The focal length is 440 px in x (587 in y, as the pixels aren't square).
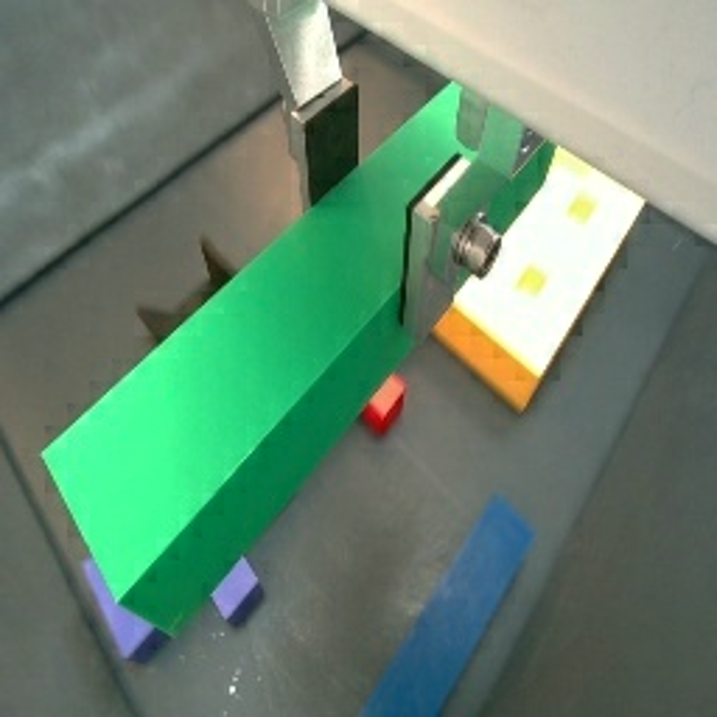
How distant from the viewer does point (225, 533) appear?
12.7cm

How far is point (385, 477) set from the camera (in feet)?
1.270

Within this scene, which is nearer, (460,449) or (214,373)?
(214,373)

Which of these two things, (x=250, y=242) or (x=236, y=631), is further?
(x=250, y=242)

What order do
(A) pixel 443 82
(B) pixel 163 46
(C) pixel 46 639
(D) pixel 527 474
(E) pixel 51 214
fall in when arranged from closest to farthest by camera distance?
(C) pixel 46 639
(D) pixel 527 474
(E) pixel 51 214
(B) pixel 163 46
(A) pixel 443 82

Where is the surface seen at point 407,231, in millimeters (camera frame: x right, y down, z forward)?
(17, -28, 130)

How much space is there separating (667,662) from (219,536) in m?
0.276

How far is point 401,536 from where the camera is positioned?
1.198 ft

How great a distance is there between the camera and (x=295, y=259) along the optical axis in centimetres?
15.2

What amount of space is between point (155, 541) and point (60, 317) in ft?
1.475

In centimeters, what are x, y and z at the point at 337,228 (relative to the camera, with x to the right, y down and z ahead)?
(-0.5, -3.5, 15.9)

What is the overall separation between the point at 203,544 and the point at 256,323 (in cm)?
5.2

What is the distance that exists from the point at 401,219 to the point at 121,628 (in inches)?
11.78

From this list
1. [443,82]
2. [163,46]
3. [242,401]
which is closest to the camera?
[242,401]

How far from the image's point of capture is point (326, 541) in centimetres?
36.4

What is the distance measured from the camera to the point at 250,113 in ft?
1.981

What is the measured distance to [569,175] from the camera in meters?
0.469

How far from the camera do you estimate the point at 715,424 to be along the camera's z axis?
339 millimetres

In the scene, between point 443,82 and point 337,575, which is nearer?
point 337,575

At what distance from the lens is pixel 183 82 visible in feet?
1.832

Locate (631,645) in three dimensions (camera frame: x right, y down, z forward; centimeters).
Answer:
(17.7, 13.6, 27.2)

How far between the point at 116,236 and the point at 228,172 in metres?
0.148

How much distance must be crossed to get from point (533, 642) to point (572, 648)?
0.029 meters
